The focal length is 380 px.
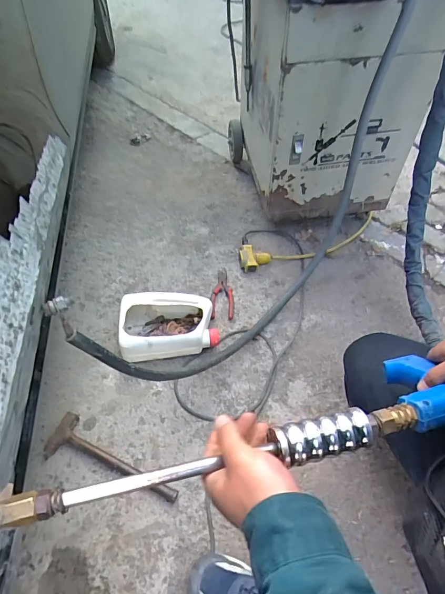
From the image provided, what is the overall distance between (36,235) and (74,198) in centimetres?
82.3

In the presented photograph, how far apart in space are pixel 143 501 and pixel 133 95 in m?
1.688

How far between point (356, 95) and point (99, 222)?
0.828 metres

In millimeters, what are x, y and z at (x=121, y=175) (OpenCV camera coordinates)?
(-362, -435, 1350)

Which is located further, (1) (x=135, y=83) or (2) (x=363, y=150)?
(1) (x=135, y=83)

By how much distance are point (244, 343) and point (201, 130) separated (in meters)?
1.045

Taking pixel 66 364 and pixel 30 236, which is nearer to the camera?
pixel 30 236

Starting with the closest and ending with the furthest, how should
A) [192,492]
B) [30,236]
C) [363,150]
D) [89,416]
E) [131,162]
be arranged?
[30,236] → [192,492] → [89,416] → [363,150] → [131,162]

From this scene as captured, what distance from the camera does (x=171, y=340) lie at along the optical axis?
860 millimetres

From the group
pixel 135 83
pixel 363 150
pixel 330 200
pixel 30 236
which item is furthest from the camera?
pixel 135 83

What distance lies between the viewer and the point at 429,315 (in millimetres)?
911

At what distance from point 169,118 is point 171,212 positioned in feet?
2.253

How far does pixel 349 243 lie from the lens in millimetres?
1178

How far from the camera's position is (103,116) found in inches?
63.48

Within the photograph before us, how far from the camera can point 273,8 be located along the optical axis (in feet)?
2.357

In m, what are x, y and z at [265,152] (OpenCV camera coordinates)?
(0.120, -0.396, 1.037)

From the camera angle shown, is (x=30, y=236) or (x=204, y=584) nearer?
(x=30, y=236)

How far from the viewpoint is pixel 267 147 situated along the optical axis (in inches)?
39.86

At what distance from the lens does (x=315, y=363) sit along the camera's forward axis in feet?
3.029

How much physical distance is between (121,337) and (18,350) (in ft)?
1.353

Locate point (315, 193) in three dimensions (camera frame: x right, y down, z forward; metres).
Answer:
(0.262, -0.290, 1.057)

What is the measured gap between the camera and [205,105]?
1.689 meters

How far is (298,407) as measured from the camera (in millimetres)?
853
